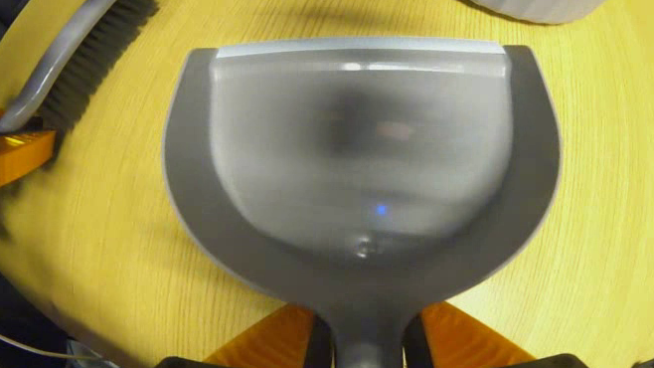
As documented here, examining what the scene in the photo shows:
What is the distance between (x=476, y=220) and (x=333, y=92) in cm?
10.8

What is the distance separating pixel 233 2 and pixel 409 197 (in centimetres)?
20.9

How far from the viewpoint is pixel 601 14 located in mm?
165

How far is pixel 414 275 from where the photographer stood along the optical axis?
0.450 feet

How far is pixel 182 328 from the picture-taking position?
17.0cm

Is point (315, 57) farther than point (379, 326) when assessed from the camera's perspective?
Yes

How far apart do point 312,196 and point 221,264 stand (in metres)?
0.062

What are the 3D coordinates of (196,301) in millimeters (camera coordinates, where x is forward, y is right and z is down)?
(172, -81, 83)

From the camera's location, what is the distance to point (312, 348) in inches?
3.77

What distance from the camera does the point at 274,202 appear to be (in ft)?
0.541

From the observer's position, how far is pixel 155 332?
17.2 cm

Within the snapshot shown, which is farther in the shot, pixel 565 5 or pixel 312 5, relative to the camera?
pixel 312 5

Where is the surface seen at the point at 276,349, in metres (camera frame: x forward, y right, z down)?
(0.095, -0.019, 0.064)

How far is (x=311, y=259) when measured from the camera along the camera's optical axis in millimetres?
153

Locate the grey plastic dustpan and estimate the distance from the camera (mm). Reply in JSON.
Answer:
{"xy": [362, 160], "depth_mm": 163}

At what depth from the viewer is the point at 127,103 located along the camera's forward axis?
7.87 inches

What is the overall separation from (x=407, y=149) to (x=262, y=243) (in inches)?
3.60

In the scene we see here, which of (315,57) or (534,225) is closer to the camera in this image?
(534,225)
